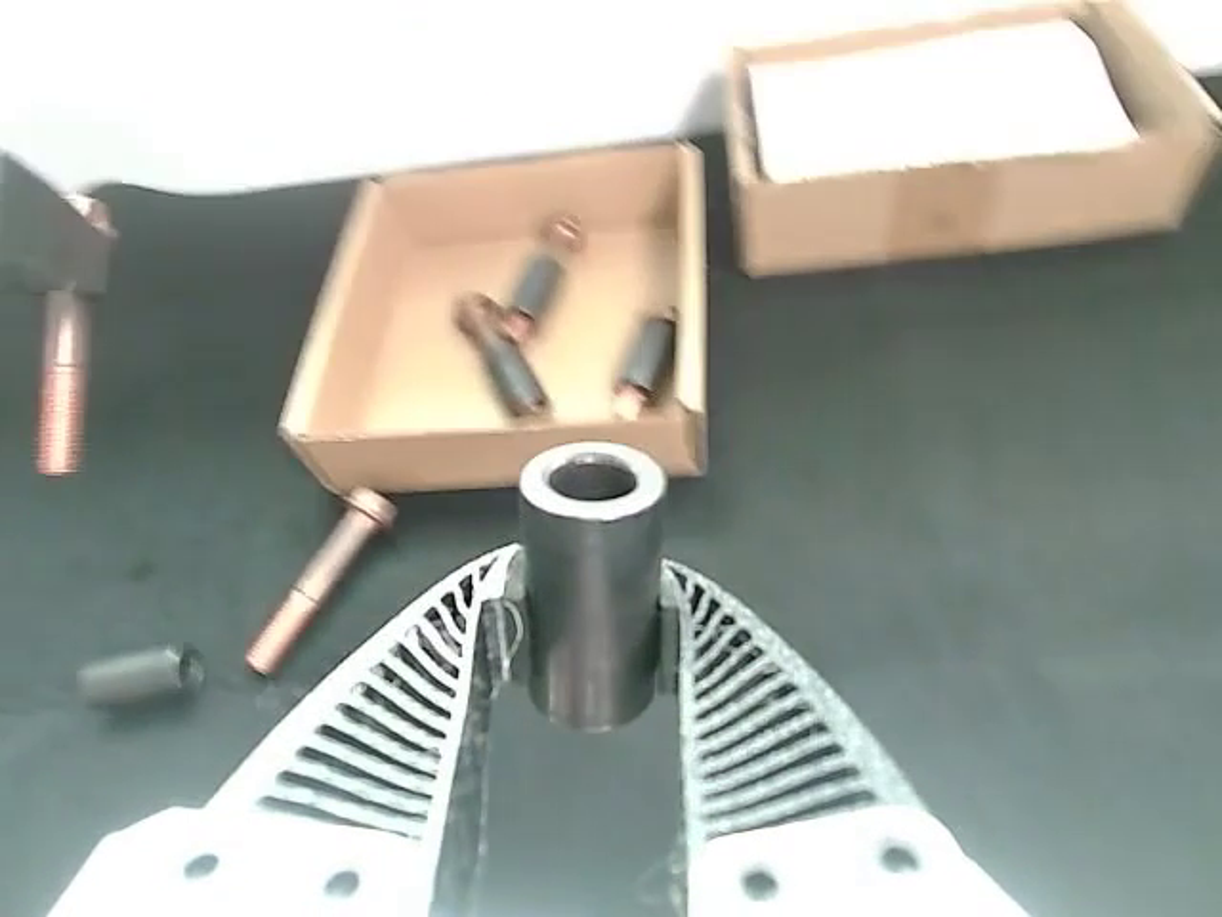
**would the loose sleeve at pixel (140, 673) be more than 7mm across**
Yes.

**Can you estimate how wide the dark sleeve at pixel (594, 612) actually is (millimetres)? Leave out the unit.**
19

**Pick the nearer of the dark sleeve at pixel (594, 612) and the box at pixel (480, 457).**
dark sleeve

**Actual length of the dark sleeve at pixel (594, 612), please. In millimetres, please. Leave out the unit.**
43

